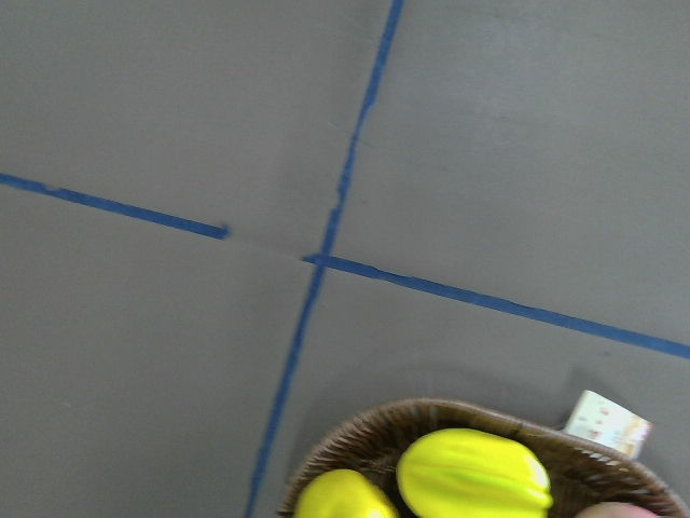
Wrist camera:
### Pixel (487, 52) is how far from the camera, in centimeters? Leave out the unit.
43

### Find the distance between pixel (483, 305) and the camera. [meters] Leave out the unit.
0.41

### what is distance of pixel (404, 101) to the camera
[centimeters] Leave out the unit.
43

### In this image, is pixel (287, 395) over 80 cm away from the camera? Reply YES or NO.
NO

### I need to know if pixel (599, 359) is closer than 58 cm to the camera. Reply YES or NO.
YES

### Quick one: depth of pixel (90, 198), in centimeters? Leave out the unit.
45

